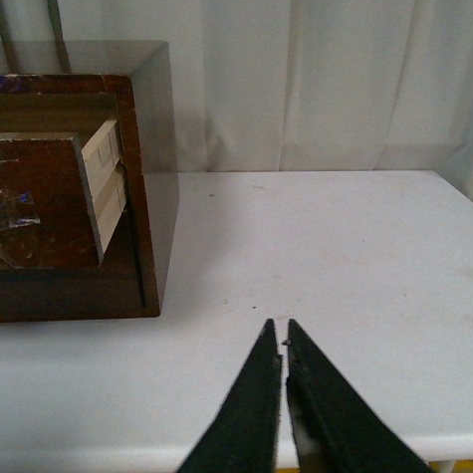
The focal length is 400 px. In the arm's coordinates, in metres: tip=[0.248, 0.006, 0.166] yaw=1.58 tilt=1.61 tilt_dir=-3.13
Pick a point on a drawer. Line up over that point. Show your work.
Drawer: at (11, 199)
Where the gripper would land: below the image
Error right in the image ≈ -0.129 m
Error up in the image ≈ 0.114 m
Image right, in the arm's axes = (cos(yaw), sin(yaw)) = (cos(1.58), sin(1.58)) = (-0.009, 1.000)
Image up, in the arm's axes = (-sin(yaw), cos(yaw)) = (-1.000, -0.009)
Move = error right × image right + error up × image up = -0.129 × (-0.009, 1.000) + 0.114 × (-1.000, -0.009) = (-0.113, -0.130) m
New position = tip + move = (0.248, 0.006) + (-0.113, -0.130) = (0.135, -0.124) m
Distance to move = √((-0.113)² + (-0.130)²) = 0.172 m
Lined up before moving (within 0.02 m)? 0.172 ≥ 0.02, so no
